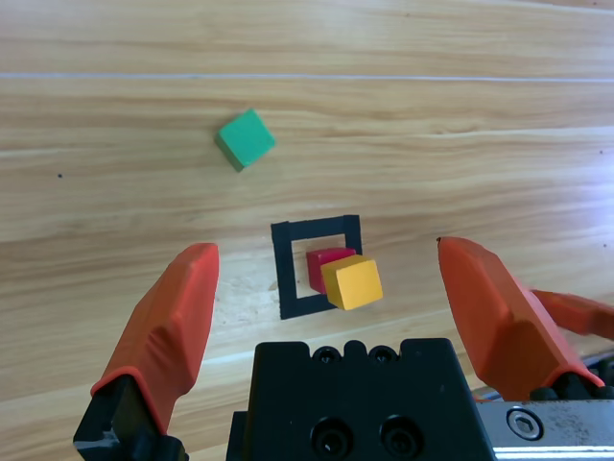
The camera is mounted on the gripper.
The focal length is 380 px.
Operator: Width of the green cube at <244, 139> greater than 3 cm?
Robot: Yes
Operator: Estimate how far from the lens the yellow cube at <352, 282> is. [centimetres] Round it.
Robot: 34 cm
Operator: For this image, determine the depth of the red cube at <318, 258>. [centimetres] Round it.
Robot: 38 cm
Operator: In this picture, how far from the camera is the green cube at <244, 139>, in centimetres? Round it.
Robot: 35 cm
